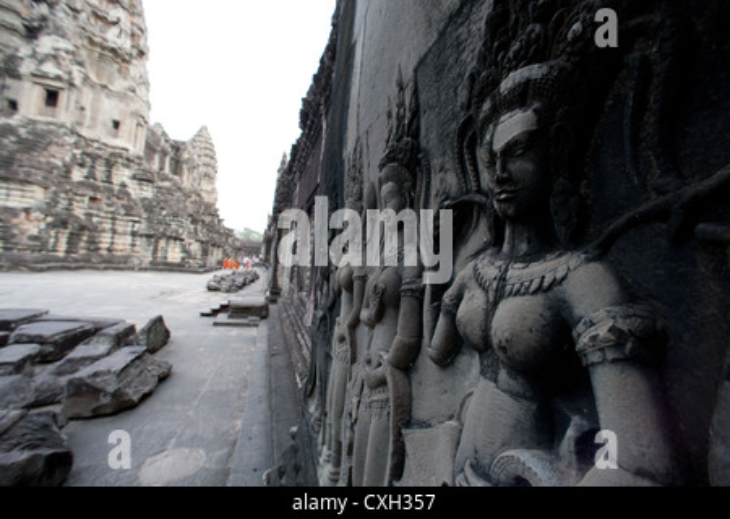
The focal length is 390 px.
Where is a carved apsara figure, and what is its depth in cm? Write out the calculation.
Location: (344, 338)
Endpoints: (331, 484), (357, 146)
Span in pixels = √((357 − 331)² + (484 − 146)²) = 339 px
Real span ≈ 101.2 cm
Depth = focal length × real span ÷ span in pixels = 390 × 101.2 ÷ 339 = 116.4 cm
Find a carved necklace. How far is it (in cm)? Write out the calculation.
Location: (524, 274)
Endpoints: (477, 283), (584, 261)
Span in pixels = √((584 − 477)² + (283 − 261)²) = 109 px
Real span ≈ 15.7 cm
Depth = focal length × real span ÷ span in pixels = 390 × 15.7 ÷ 109 = 56.2 cm
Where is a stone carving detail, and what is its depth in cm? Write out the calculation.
Location: (391, 317)
Endpoints: (378, 482), (401, 80)
Span in pixels = √((401 − 378)² + (482 − 80)²) = 403 px
Real span ≈ 91.8 cm
Depth = focal length × real span ÷ span in pixels = 390 × 91.8 ÷ 403 = 88.8 cm
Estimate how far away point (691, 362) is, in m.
0.44
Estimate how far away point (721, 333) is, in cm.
42.4
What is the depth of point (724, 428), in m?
0.39
